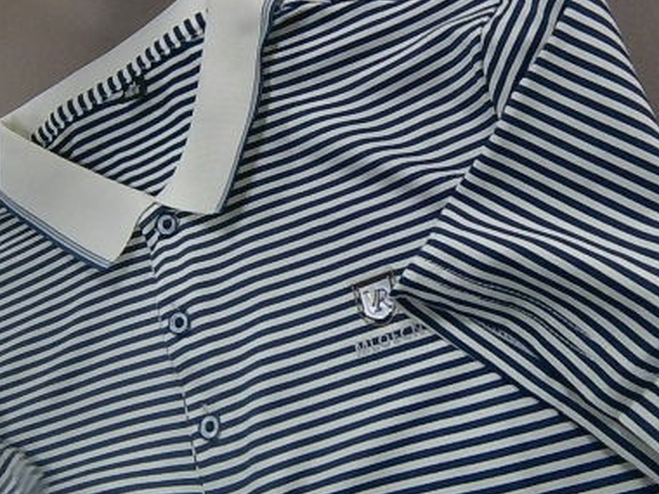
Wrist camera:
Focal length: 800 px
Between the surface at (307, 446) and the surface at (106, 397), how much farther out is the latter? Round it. 6 cm.
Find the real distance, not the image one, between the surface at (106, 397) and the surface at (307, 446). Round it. 11 cm.
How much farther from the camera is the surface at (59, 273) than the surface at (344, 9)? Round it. 6 cm.
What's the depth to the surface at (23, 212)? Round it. 44 cm.
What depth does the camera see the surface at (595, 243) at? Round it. 30 cm.
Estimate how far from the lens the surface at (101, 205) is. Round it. 42 cm.
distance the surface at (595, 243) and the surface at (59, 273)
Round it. 28 cm.
